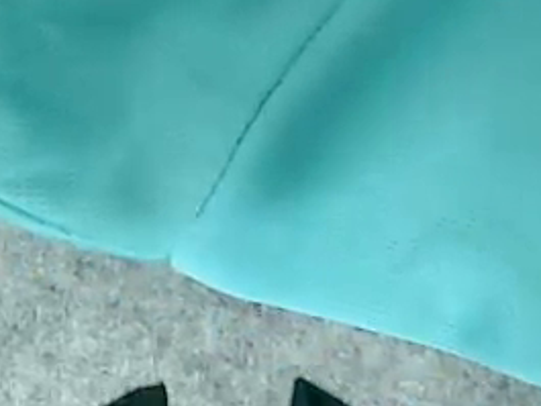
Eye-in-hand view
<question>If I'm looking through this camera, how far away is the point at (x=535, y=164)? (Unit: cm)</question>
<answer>approx. 16.8 cm</answer>
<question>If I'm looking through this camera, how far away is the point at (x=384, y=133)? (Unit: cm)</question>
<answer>approx. 16.8 cm</answer>
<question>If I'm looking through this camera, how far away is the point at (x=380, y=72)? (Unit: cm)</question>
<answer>approx. 16.5 cm</answer>
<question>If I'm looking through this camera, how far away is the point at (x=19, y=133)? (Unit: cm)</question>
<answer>approx. 16.2 cm</answer>
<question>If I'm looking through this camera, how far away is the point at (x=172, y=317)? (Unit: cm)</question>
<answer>approx. 17.9 cm</answer>
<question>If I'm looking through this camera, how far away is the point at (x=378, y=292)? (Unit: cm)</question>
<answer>approx. 17.4 cm</answer>
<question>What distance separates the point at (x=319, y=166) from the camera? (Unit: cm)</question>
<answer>approx. 17.0 cm</answer>
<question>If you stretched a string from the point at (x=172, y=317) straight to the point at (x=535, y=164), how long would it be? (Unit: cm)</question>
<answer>approx. 7.4 cm</answer>
